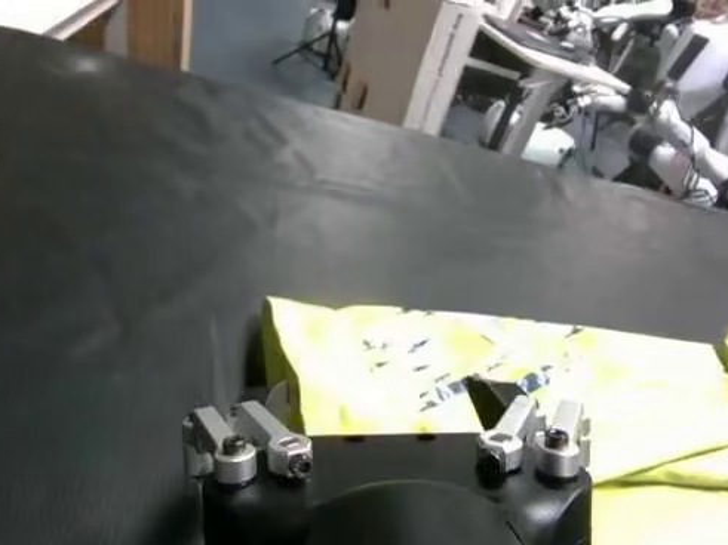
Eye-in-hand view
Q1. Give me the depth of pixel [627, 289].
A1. That's 46.7 centimeters.

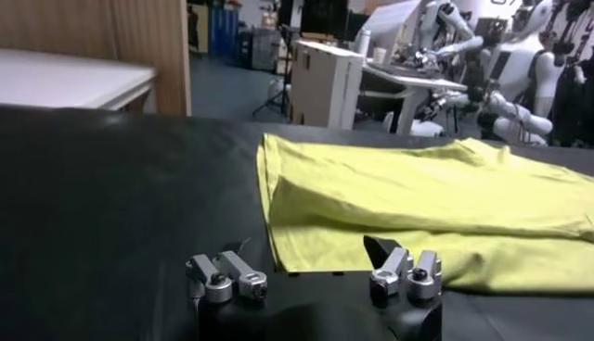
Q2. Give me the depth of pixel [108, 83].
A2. That's 74.8 centimeters.

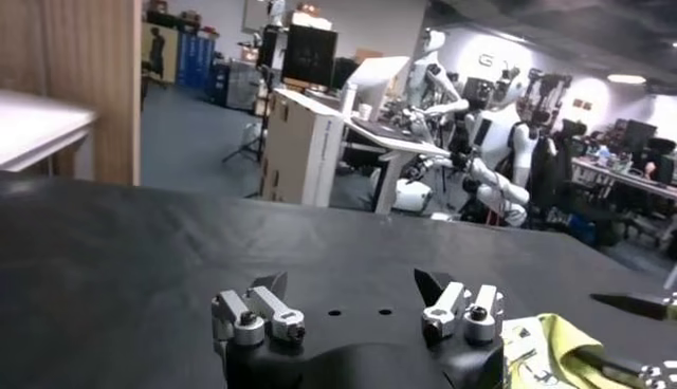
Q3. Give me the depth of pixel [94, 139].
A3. That's 100.9 centimeters.

